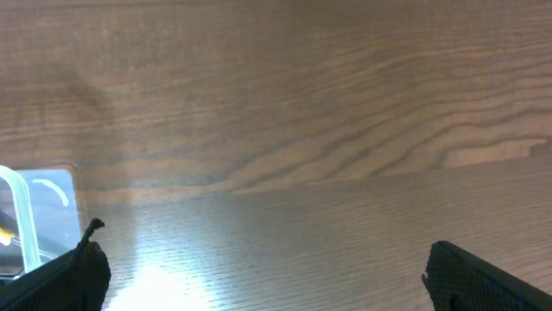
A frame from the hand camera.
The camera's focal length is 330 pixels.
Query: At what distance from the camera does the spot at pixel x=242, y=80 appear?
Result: 32.9 centimetres
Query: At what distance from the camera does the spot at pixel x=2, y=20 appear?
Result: 29.9 centimetres
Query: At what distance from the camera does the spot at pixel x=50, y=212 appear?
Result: 31.3 centimetres
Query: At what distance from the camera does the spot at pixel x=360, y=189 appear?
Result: 34.8 centimetres
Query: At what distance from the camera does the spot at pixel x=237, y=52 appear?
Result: 32.7 centimetres
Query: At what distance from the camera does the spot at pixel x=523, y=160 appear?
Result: 36.9 centimetres
